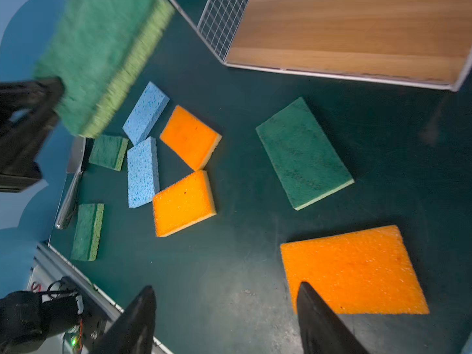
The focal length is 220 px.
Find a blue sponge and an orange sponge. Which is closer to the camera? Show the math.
Blue sponge: pixel (151, 104), depth ≈ 47.0 cm
Orange sponge: pixel (357, 268), depth ≈ 21.6 cm
Depths: 21.6 < 47.0
Answer: orange sponge
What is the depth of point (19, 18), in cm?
57.7
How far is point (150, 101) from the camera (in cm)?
47.4
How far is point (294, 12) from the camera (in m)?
0.322
